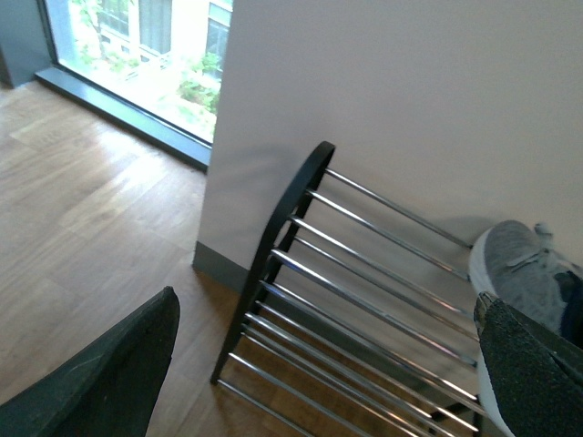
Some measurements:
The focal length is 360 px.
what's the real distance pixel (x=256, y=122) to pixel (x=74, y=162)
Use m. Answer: 0.724
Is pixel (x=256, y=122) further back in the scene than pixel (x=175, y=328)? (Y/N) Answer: Y.
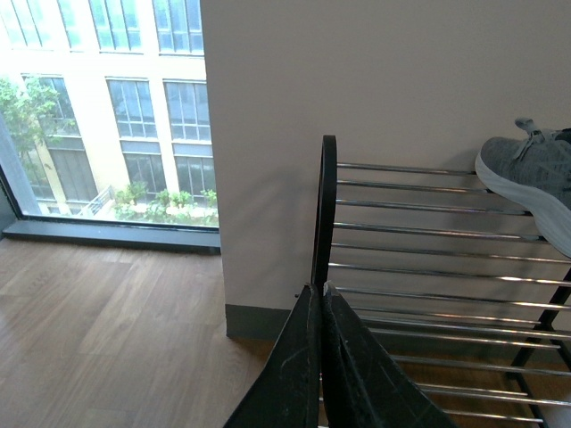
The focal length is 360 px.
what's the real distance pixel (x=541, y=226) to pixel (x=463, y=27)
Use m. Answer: 0.269
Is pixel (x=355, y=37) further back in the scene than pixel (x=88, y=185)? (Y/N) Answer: N.
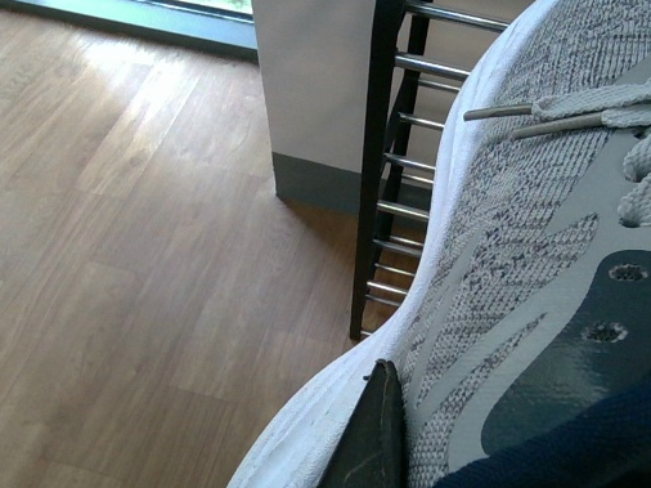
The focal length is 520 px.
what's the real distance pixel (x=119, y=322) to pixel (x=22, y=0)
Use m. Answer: 0.797
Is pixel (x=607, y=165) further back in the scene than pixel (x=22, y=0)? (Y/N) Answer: N.
